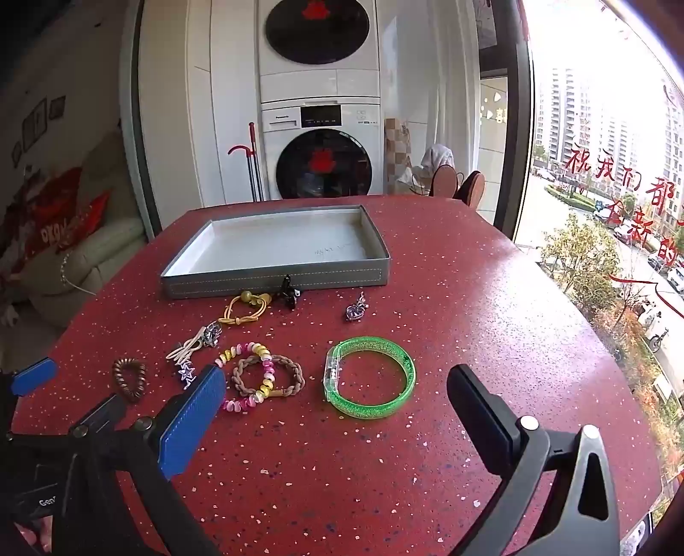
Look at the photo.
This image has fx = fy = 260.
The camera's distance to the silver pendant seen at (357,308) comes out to 271 mm.
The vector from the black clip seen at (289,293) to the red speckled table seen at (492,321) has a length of 226 mm.
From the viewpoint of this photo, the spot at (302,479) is 139 mm away.
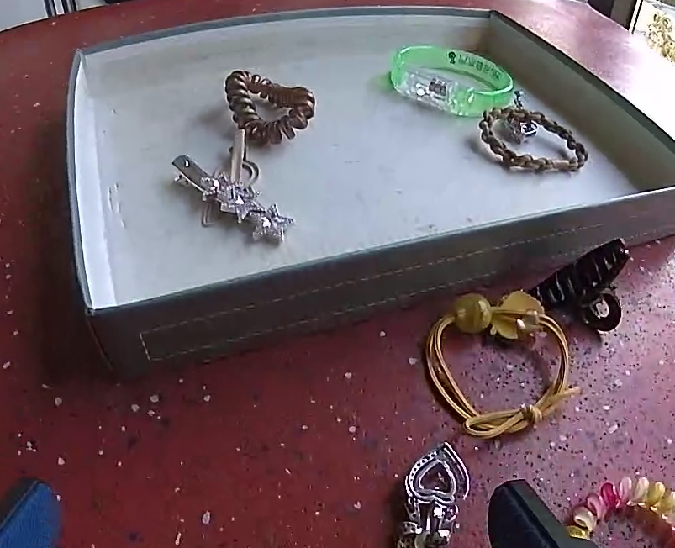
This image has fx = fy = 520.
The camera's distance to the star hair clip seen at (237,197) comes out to 202 mm.
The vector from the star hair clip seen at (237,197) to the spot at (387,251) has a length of 76 mm.
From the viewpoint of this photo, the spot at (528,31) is 317 mm away.
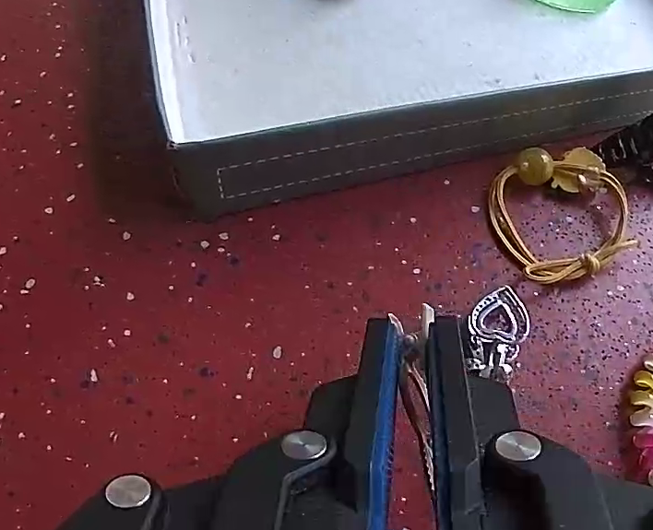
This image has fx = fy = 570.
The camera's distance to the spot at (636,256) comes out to 181 mm.
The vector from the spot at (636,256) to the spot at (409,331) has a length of 88 mm.
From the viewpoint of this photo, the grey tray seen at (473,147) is 191 mm away.
